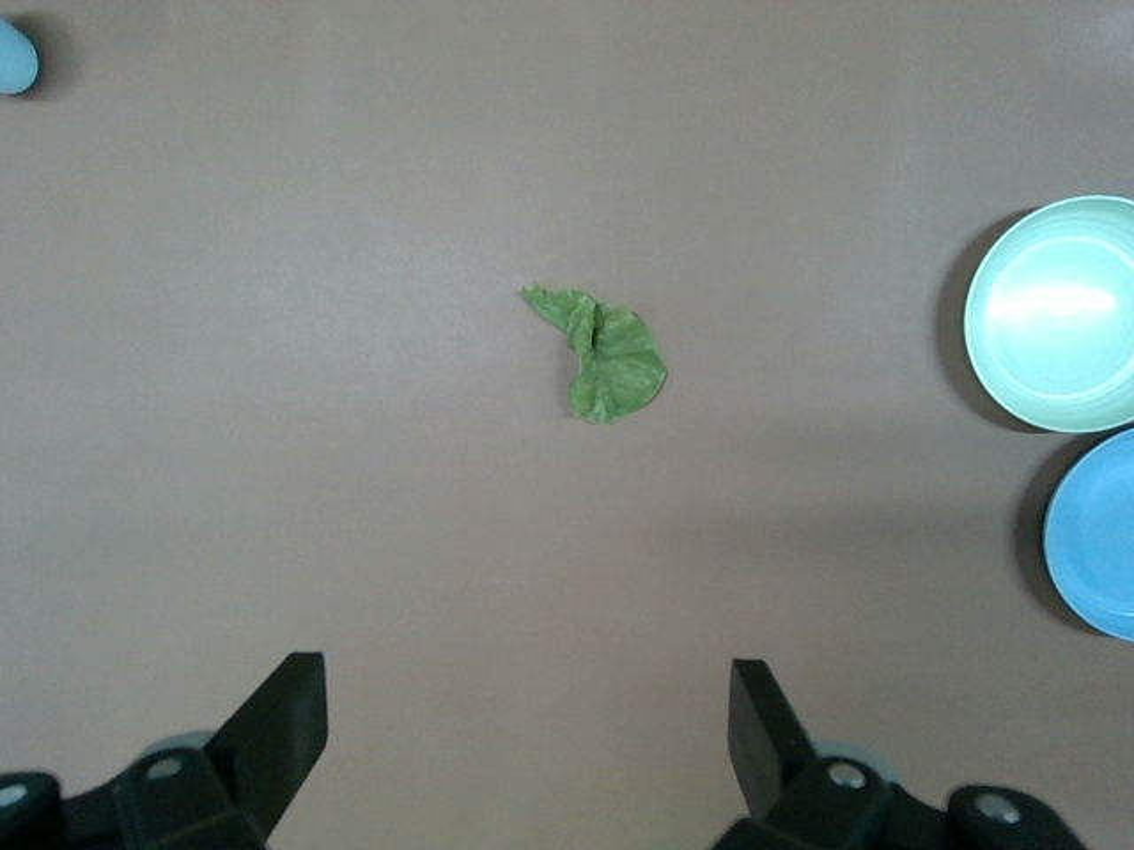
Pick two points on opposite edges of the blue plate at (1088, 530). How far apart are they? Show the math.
Physical span: about 15.2 cm
Edge pixels: (1088, 452), (1088, 622)
Span in the image = 622 - 452 = 170 px
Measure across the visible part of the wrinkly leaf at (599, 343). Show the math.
Physical span: about 12.1 cm
Edge pixels: (576, 290), (630, 413)
Span in the image = sqrt((630 - 576)^2 + (413 - 290)^2) = 134 px
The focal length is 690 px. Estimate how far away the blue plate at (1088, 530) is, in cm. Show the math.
Distance from the camera = focal length * physical span / span in the image = 690 * 15.2 / 170 = 61.7 cm
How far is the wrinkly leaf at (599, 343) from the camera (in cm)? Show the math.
Distance from the camera = focal length * physical span / span in the image = 690 * 12.1 / 134 = 62.3 cm
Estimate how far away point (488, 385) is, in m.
0.637
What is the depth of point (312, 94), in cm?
61.9
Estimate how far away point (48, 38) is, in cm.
62.8
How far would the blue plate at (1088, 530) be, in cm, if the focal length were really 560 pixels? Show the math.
Distance from the camera = focal length * physical span / span in the image = 560 * 15.2 / 170 = 50.1 cm
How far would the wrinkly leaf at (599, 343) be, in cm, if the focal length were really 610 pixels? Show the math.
Distance from the camera = focal length * physical span / span in the image = 610 * 12.1 / 134 = 55.1 cm
